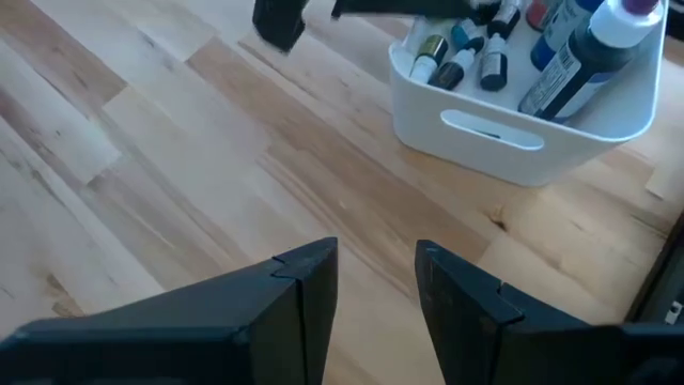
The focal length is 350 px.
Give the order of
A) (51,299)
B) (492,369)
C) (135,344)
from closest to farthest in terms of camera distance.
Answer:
(135,344) < (492,369) < (51,299)

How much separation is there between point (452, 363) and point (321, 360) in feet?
0.10

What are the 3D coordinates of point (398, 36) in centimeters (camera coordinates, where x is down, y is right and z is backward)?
(-13.6, 4.3, -30.0)

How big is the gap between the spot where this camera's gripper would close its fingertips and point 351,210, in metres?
0.14

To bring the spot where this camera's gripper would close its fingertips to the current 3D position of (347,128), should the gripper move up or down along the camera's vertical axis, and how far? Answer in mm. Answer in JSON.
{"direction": "up", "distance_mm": 69}

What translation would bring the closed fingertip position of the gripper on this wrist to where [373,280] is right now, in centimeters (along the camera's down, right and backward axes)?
(3.9, 0.6, -11.9)

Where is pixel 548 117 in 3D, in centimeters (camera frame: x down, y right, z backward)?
(-5.2, 13.4, -23.1)

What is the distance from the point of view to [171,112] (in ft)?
0.93

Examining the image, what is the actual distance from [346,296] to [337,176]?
3.36 inches

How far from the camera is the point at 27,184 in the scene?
0.862 ft

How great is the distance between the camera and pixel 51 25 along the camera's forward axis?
0.32 metres

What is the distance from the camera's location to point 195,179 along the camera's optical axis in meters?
0.26

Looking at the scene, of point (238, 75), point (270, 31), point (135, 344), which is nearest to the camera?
point (135, 344)

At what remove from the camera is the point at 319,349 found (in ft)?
0.24

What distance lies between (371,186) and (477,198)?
0.247 feet

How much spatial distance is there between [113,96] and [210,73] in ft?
0.27

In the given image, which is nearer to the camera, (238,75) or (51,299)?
(51,299)

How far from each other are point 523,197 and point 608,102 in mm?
77

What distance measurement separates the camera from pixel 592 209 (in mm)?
240

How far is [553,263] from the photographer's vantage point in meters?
0.23

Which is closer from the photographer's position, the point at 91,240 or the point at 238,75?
the point at 91,240

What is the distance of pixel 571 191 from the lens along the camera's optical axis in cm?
24.5

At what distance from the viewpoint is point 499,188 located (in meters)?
0.25

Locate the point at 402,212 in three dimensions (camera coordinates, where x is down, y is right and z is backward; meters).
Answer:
(0.013, 0.038, -0.244)

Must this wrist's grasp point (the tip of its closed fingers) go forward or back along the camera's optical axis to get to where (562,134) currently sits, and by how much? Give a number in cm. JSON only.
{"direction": "forward", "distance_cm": 6.6}

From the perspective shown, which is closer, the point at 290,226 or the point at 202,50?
the point at 290,226

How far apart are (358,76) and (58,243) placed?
0.26m
